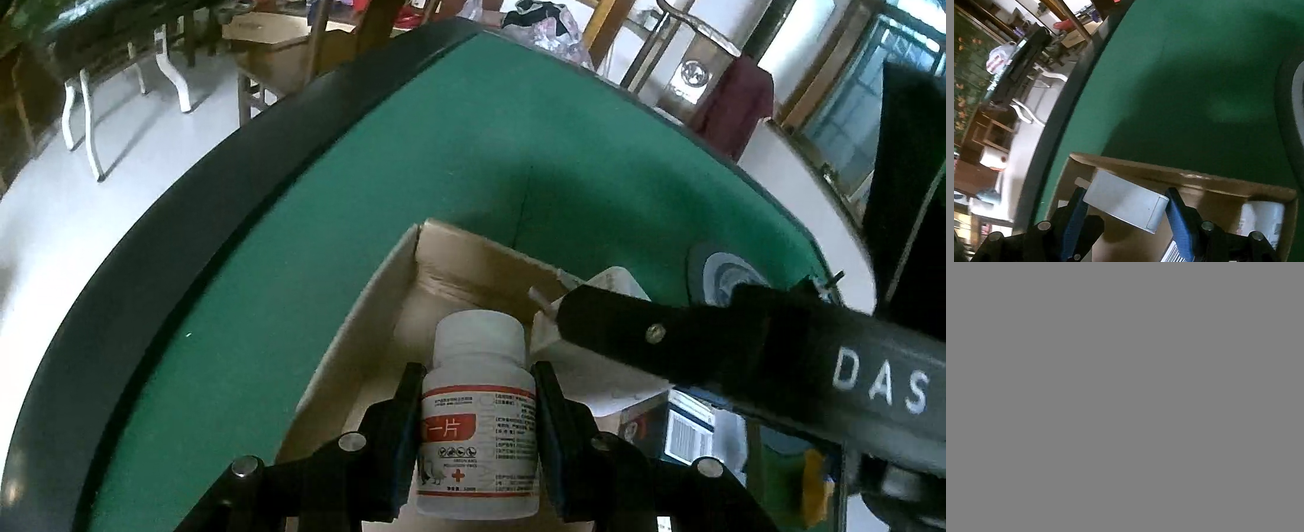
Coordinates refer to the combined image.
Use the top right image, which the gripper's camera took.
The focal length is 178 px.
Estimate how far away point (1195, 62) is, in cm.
18.3
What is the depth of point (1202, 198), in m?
0.128
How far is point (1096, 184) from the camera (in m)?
0.107
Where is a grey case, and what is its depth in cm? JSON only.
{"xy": [1125, 203], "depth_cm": 10.1}
